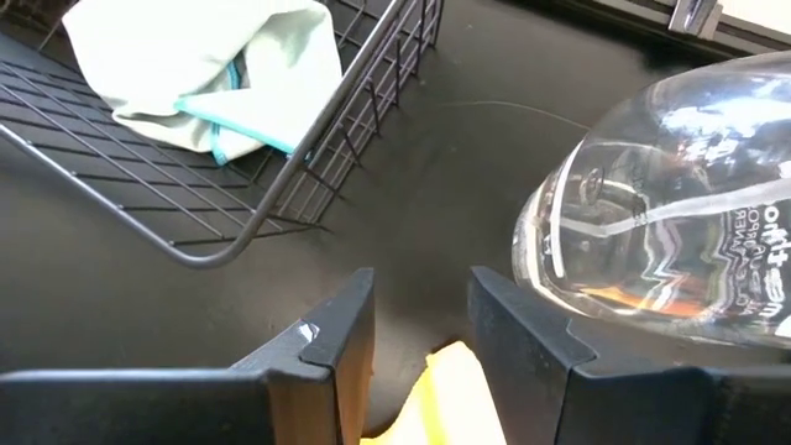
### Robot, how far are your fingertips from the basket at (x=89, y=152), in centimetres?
roughly 20.4 centimetres

